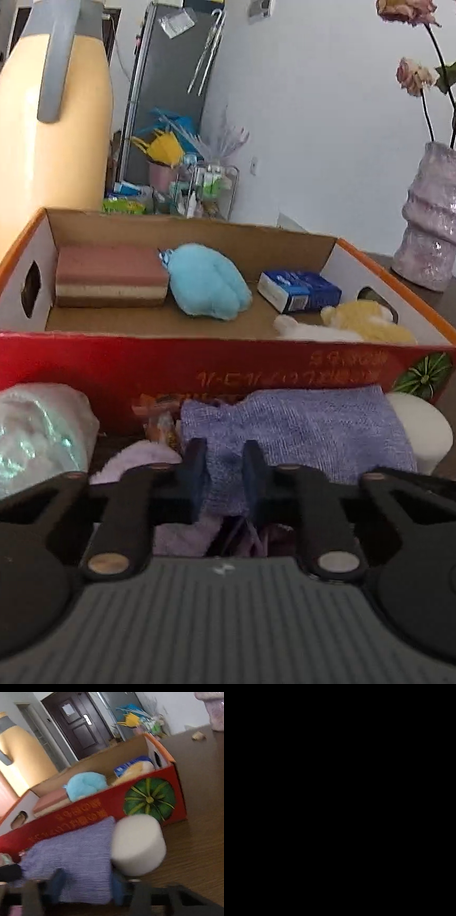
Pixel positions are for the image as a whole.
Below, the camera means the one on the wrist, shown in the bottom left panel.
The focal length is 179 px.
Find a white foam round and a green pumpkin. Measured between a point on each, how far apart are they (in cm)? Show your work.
White foam round: at (137, 847), depth: about 15.1 cm
Green pumpkin: at (150, 799), depth: about 17.5 cm
Difference across the image: about 5.2 cm
Depth difference = 17.5 - 15.1 = 2.4 cm
Straight-line distance = sqrt(difference across the image^2 + depth difference^2) = sqrt(5.2^2 + 2.4^2) = 5.7 cm
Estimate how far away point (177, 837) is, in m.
0.172
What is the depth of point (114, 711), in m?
2.375
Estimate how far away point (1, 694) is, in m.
2.296
